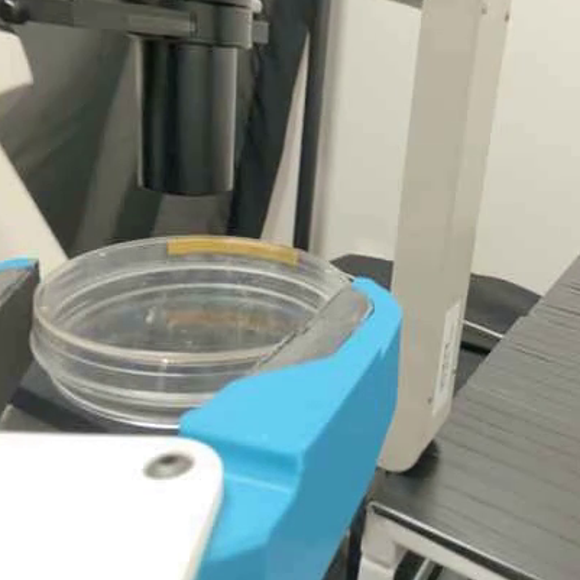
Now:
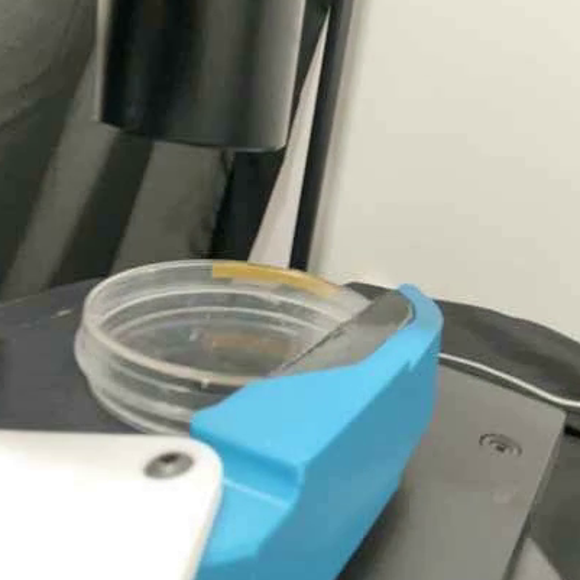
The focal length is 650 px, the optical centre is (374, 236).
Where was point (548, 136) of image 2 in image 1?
[492, 214]
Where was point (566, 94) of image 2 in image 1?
[502, 180]
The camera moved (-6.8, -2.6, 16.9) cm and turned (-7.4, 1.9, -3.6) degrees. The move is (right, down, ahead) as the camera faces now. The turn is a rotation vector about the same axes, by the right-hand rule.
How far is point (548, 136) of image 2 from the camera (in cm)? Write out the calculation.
In image 1: (492, 214)
Lens distortion: small
Corrected for the turn = (492, 214) rotated by (7.4, -1.9, 3.6) degrees = (475, 136)
Parallax in x = 475 - 548 = -73 px
Pixels from centre = 475 - 374 = 101 px
Depth = (focal length * move right - pixels from centre * move ahead) / parallax = (650 * (-6.8) - 101 * 16.9) / (-73) = (-4420 - 1706.9) / (-73) = -6126.9 / (-73) = 83.9 cm
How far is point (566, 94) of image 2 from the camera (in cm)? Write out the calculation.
In image 1: (502, 180)
Lens distortion: small
Corrected for the turn = (502, 180) rotated by (7.4, -1.9, 3.6) degrees = (488, 102)
Parallax in x = 488 - 566 = -78 px
Pixels from centre = 488 - 374 = 114 px
Depth = (focal length * move right - pixels from centre * move ahead) / parallax = (650 * (-6.8) - 114 * 16.9) / (-78) = (-4420 - 1926.6) / (-78) = -6346.6 / (-78) = 81.4 cm
